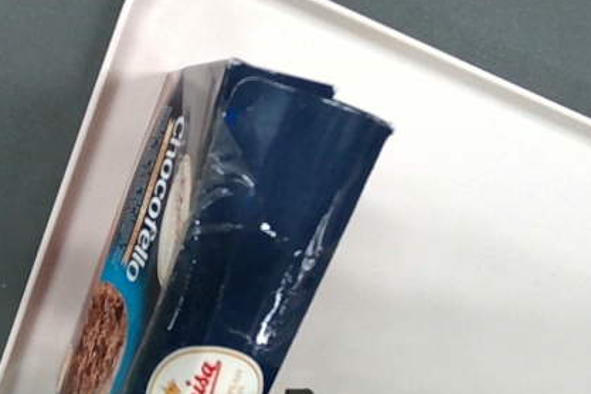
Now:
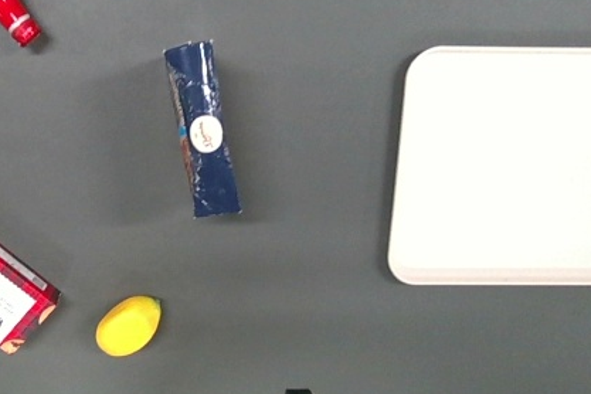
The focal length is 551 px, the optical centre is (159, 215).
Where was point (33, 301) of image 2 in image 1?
hidden
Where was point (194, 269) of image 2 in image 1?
hidden
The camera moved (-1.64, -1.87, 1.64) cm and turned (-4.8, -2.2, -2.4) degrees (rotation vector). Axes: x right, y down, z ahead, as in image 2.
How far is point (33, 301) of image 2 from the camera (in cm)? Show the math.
Same point in image 1: hidden, so can't triangulate
Depth ~ 55.9 cm
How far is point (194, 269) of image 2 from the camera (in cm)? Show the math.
Same point in image 1: hidden, so can't triangulate
Depth ~ 61.6 cm
